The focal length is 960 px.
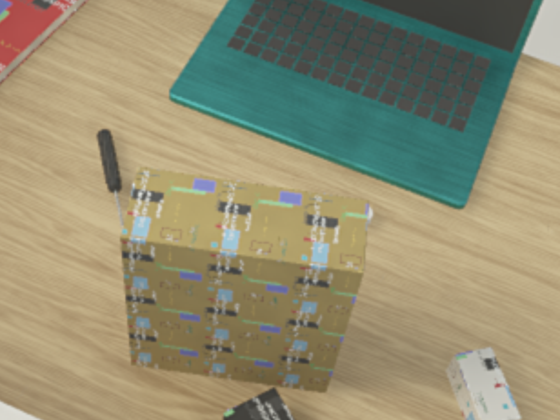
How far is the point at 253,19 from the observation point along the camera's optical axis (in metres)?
1.037

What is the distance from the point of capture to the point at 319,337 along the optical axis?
731 millimetres

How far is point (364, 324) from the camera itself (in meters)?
0.853

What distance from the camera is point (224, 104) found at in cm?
96.7

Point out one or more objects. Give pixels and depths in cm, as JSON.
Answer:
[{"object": "screwdriver", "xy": [110, 166], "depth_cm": 90.9}]

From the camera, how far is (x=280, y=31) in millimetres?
1030

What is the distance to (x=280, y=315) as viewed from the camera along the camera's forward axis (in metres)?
0.710

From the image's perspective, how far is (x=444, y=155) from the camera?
955 mm

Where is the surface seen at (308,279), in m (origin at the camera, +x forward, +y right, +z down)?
(0.663, 0.020, 0.048)

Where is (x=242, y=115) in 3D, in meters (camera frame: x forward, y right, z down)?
(0.961, -0.037, -0.095)

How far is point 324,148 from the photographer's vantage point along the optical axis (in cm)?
94.7
